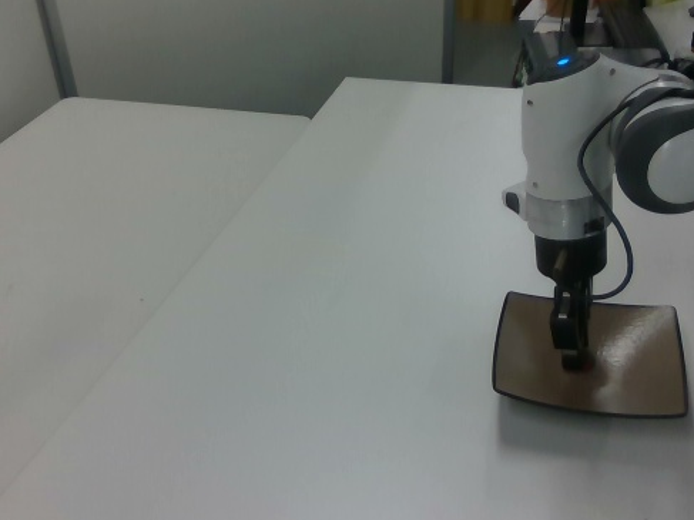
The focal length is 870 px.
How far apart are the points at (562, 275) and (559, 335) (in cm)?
6.8
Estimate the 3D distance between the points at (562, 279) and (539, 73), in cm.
22.6
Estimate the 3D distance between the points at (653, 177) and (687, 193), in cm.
3.4
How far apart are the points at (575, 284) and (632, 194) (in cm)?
15.9
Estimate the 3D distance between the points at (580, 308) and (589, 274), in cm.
5.0
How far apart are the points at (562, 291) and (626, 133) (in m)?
0.208
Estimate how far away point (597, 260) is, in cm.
93.8
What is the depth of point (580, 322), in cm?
98.0
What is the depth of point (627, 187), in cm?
80.7
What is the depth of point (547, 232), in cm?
92.2
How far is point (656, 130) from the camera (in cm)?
77.1
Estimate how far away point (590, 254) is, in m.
0.930
